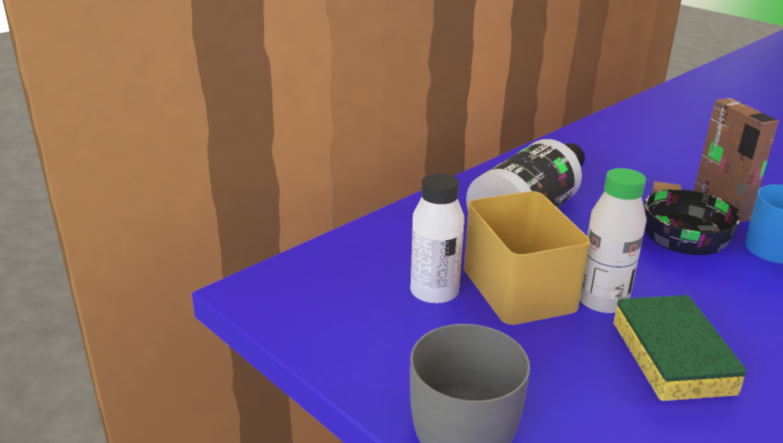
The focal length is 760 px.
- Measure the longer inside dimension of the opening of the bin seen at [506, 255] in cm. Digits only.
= 9
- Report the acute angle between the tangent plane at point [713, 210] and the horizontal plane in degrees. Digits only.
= 80
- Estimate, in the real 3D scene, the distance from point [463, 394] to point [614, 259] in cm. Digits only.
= 17
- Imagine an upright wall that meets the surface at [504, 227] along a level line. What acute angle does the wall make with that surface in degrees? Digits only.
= 0
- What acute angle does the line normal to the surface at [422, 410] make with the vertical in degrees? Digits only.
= 88
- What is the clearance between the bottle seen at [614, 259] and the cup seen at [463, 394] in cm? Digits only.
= 14
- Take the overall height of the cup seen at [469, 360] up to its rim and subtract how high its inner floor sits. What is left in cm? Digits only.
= 5
